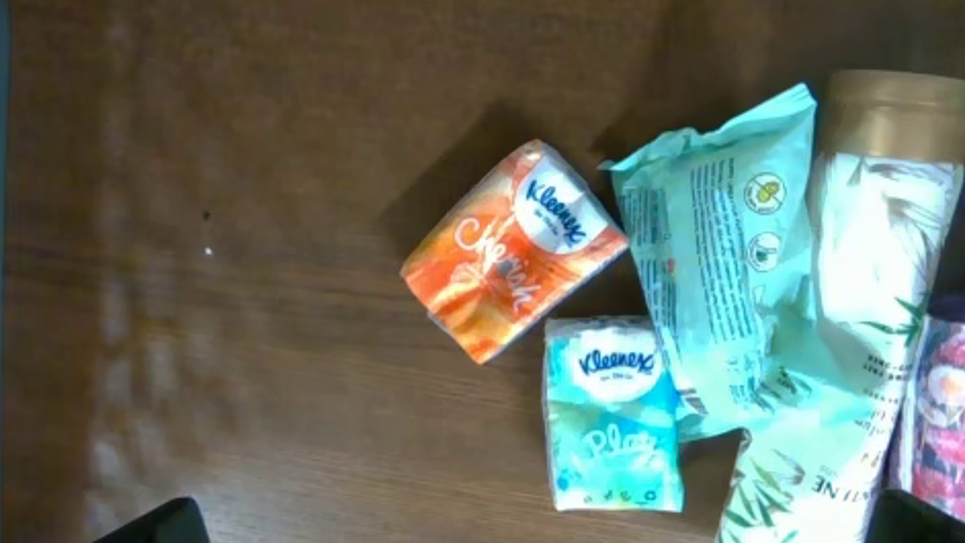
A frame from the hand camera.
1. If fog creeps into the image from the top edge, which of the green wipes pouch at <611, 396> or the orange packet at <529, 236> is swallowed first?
the orange packet
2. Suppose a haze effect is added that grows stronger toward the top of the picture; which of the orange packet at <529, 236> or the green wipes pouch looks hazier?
the orange packet
